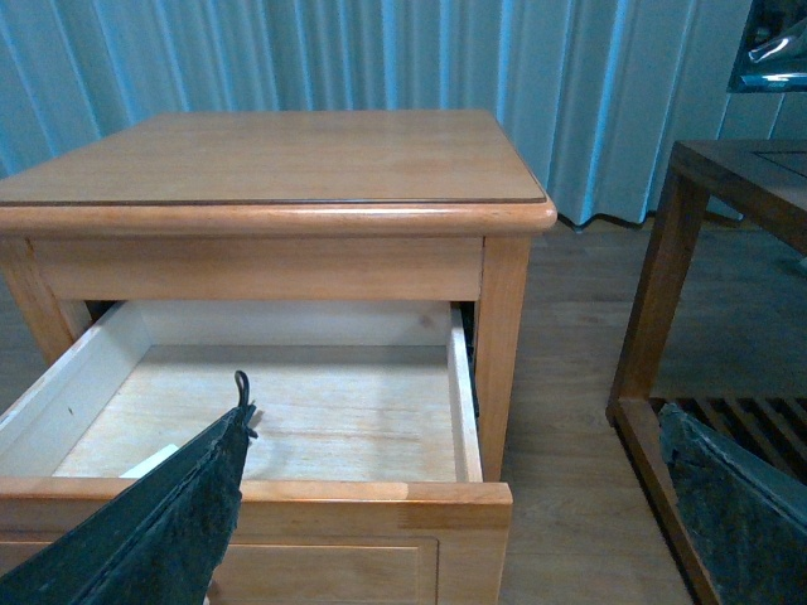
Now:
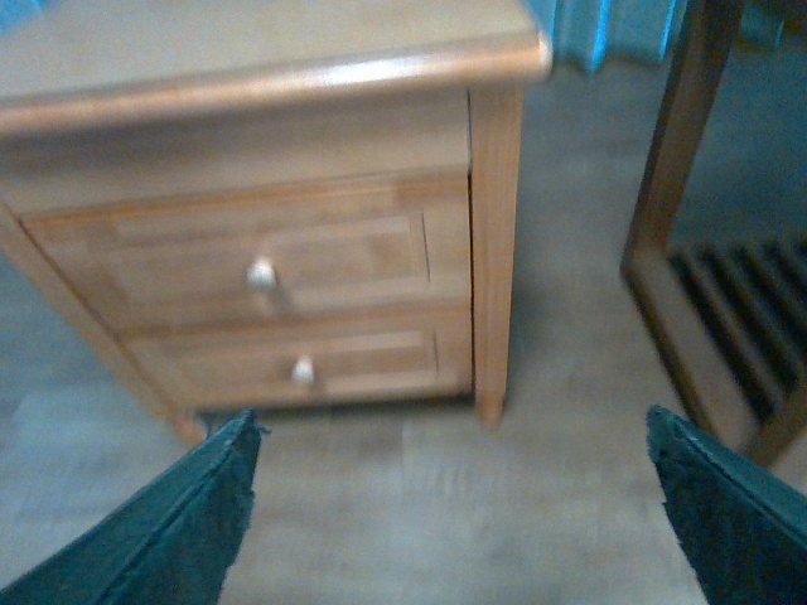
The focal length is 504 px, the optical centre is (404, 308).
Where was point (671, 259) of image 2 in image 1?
[655, 405]
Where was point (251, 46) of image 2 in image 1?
[299, 179]
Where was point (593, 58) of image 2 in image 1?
[581, 217]
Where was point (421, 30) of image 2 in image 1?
[447, 184]
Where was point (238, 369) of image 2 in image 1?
hidden
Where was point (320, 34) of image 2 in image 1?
[360, 177]
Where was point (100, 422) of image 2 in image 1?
hidden
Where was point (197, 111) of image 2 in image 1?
[247, 227]
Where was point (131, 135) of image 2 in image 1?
[182, 240]
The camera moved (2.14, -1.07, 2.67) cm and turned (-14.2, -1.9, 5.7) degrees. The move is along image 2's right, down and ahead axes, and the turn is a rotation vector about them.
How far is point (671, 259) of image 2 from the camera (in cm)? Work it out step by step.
Match in image 1: (655, 405)
Lens distortion: small
Without the rotation = (655, 405) rotated by (14.2, 1.9, -5.7) degrees = (676, 253)
Disparity in y = 253 - 259 = -6 px, too small to triangulate
Depth by eye: about 79.5 cm
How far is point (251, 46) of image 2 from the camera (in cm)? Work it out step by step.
Match in image 1: (299, 179)
Lens distortion: small
Without the rotation = (299, 179) rotated by (14.2, 1.9, -5.7) degrees = (287, 47)
Disparity in x = 287 - 251 = 36 px
Pixels from centre = 287 - 404 = -117 px
Depth = (focal length * move right - pixels from centre * move ahead) / disparity = (504 * 2.14 - (-117) * 2.67) / 36 = (1078.56 - (-312.39)) / 36 = 1390.95 / 36 = 38.6 cm
